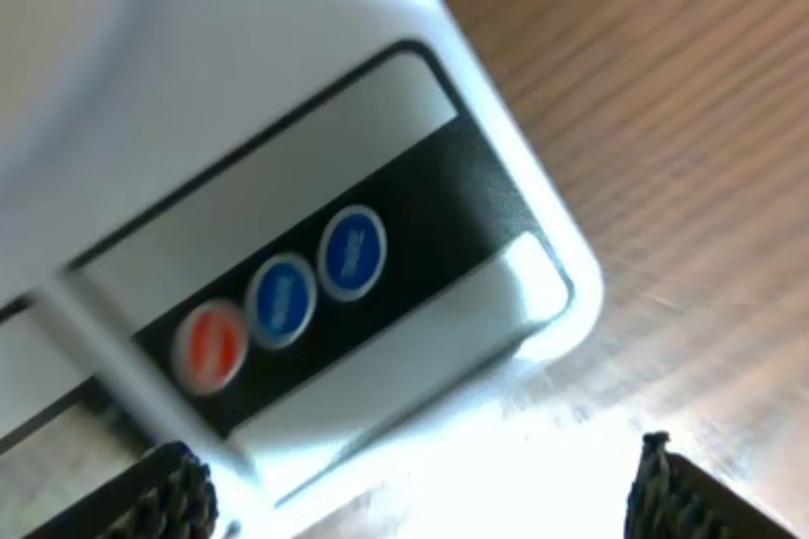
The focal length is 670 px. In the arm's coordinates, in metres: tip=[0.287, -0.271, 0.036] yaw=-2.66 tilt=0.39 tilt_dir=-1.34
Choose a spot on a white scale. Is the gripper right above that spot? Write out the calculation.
White scale: at (291, 114)
Going straight down, the gripper lands at: (408, 432)
Error right in the picture ≈ -0.019 m
Error up in the picture ≈ 0.055 m
Picture right, in the arm's axes = (cos(yaw), sin(yaw)) = (cos(-2.66), sin(-2.66)) = (-0.886, -0.463)
Picture up, in the arm's axes = (-sin(yaw), cos(yaw)) = (0.463, -0.886)
Move = error right · picture right + error up · picture up = -0.019 · (-0.886, -0.463) + 0.055 · (0.463, -0.886) = (0.042, -0.040) m
Goal = tip + move = (0.287, -0.271) + (0.042, -0.040) = (0.329, -0.311) m
Distance to move = √(0.042² + (-0.040)²) = 0.058 m
Lined up (within 0.02 m)? 0.058 ≥ 0.02, so no
